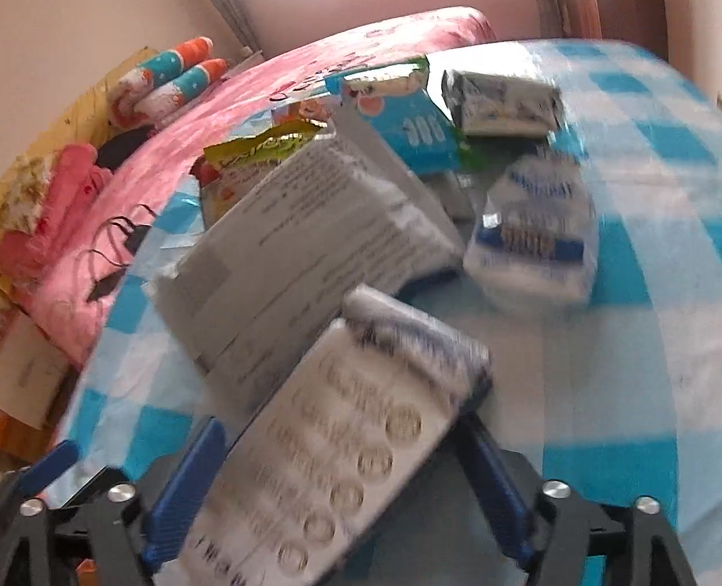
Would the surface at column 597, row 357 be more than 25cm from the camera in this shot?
no
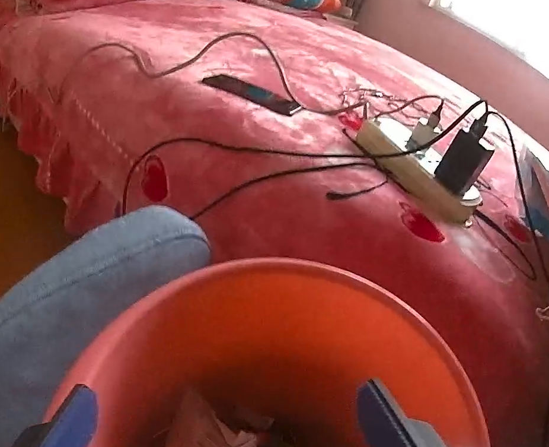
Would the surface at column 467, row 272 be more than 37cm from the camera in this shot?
no
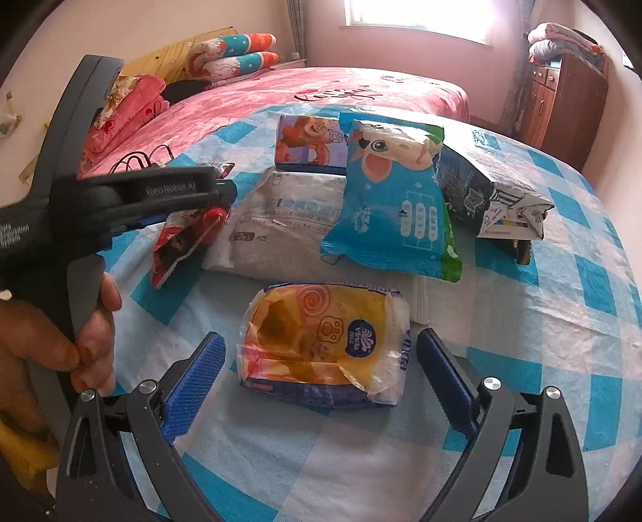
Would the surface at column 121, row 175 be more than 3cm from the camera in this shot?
yes
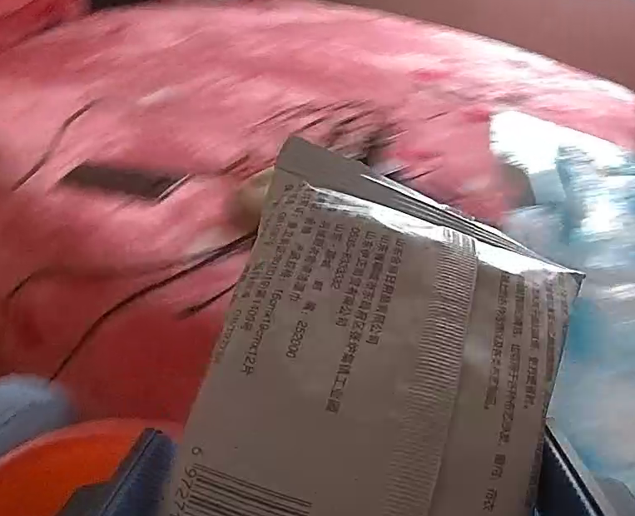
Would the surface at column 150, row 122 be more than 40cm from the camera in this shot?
yes
